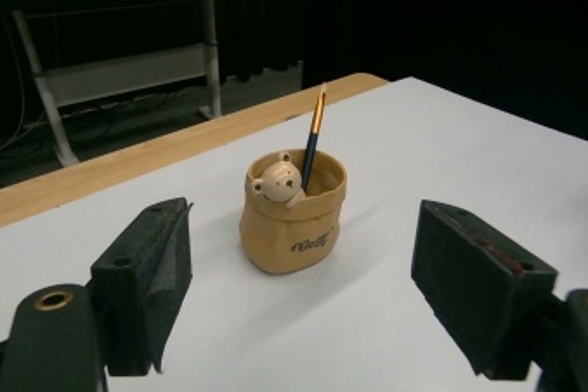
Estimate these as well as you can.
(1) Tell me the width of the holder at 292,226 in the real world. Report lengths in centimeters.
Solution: 7.3 cm or so.
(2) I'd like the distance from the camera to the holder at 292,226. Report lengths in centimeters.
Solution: The holder at 292,226 sits about 27.9 cm away.
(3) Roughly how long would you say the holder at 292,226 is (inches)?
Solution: About 4.1 in, I think.
